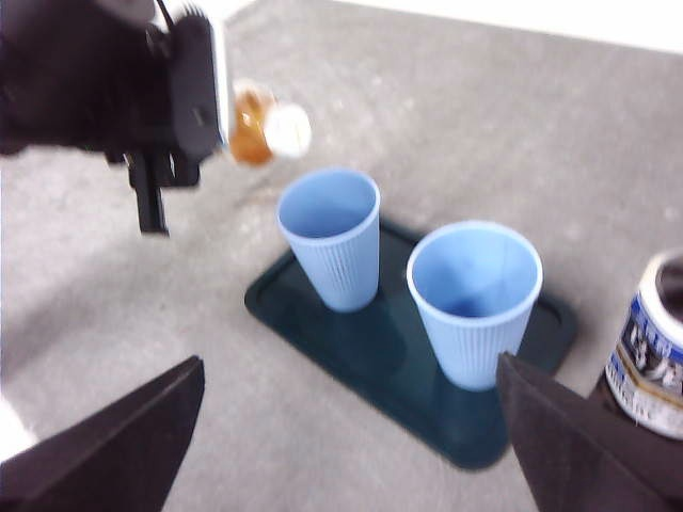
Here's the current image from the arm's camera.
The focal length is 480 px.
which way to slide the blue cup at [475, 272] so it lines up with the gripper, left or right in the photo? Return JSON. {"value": "left"}
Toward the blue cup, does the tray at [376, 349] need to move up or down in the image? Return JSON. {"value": "up"}
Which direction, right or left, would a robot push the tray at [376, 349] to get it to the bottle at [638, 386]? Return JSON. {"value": "right"}
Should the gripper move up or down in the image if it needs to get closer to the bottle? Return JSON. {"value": "down"}
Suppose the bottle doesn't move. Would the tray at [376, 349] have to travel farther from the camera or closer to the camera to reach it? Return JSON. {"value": "closer"}
